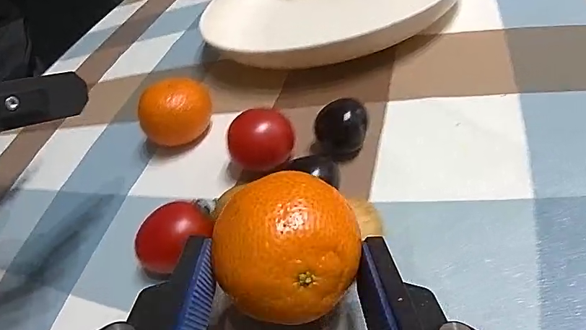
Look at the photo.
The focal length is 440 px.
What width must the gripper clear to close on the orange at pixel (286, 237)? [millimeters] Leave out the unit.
40
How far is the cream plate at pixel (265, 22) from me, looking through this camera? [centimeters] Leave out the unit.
33.0
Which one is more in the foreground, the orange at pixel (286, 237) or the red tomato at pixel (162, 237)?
orange
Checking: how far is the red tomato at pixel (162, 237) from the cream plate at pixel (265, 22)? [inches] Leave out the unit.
8.4
